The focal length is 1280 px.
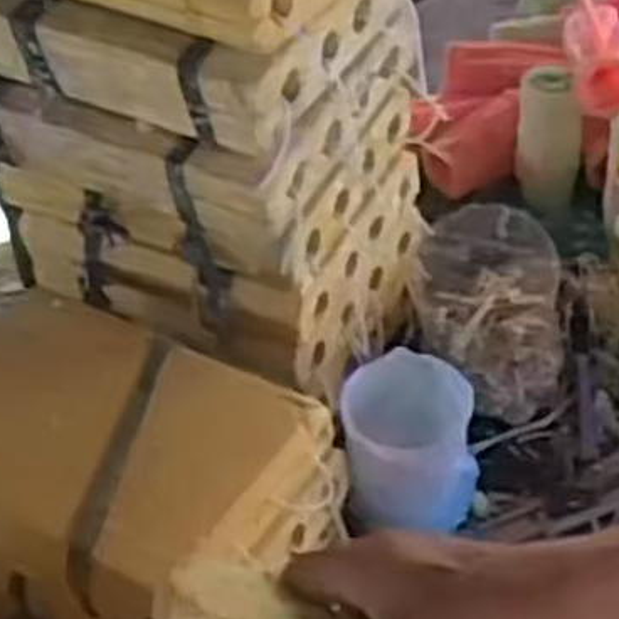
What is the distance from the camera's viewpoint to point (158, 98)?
0.731m

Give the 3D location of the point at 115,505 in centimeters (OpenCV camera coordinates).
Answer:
(-10.0, 10.1, 67.4)

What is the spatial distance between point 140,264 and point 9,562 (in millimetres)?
218

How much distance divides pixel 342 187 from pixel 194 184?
0.101m

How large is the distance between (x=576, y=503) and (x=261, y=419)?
207mm

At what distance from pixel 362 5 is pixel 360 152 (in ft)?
0.304

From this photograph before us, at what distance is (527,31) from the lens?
3.991 feet

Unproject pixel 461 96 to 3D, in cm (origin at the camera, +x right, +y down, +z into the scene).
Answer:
(14.0, -19.5, 116.6)

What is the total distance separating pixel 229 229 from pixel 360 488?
177 millimetres

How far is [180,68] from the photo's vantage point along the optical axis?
2.316ft

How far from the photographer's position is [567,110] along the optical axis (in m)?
1.030

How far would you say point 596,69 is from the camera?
37.79 inches

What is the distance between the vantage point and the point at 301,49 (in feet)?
2.292

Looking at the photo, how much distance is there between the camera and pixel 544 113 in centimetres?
103.3

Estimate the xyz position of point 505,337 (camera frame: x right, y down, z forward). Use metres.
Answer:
(0.123, 0.017, 0.796)

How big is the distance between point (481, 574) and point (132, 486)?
0.891 ft

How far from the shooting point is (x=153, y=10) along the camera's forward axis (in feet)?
2.275

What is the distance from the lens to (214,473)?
69.5 cm
